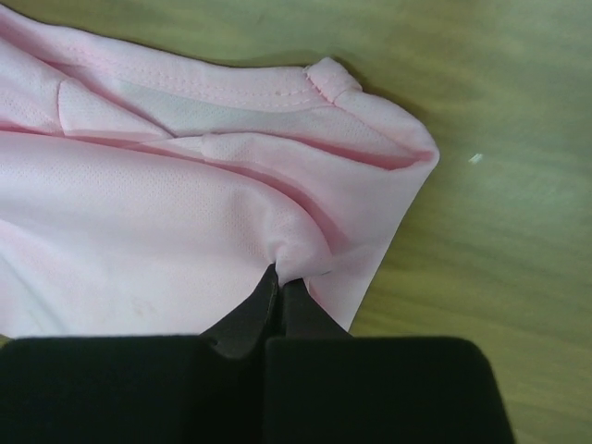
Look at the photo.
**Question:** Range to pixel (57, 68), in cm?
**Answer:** around 14.3 cm

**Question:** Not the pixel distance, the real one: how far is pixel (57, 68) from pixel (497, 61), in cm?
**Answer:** around 15.9 cm

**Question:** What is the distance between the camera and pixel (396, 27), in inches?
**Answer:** around 4.2 in

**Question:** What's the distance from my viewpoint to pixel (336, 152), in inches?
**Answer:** around 5.1 in

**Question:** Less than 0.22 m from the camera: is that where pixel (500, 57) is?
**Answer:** yes

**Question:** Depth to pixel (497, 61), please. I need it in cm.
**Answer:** around 10.4 cm

